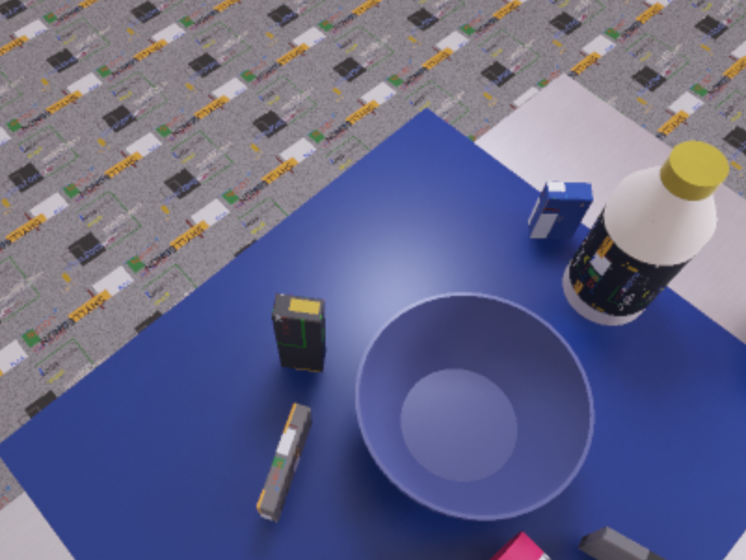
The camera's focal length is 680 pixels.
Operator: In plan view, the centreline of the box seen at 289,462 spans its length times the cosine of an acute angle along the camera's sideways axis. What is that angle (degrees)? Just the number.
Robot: 74
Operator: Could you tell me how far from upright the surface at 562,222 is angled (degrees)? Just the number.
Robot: 0
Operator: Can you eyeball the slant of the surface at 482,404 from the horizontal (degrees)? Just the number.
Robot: 0
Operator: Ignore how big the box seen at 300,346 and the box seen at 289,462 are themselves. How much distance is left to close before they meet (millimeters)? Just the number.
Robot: 34
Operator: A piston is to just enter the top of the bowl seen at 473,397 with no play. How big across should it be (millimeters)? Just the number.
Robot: 131
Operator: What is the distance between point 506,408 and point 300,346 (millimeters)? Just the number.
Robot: 140
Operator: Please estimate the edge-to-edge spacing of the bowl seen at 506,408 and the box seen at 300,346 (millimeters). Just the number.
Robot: 27
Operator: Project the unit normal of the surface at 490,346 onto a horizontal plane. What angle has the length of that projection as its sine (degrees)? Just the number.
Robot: 52
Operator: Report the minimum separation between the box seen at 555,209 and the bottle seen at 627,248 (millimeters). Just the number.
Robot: 14
